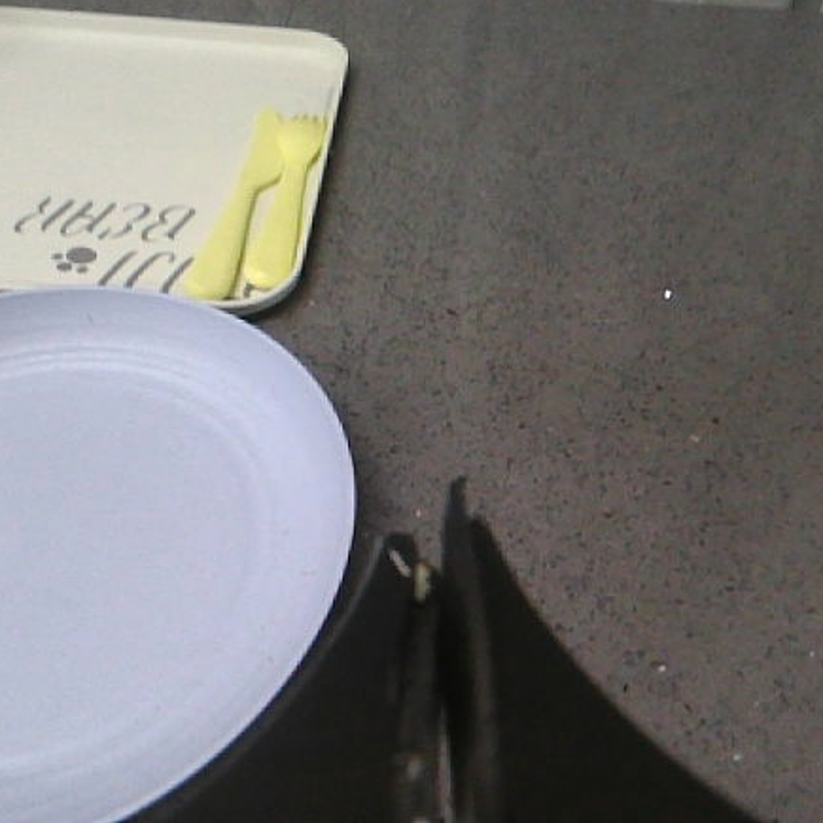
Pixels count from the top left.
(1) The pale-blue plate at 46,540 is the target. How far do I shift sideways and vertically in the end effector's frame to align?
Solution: Left 14.0 centimetres, then down 11.4 centimetres.
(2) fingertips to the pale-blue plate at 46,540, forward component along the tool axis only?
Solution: 19.5 centimetres.
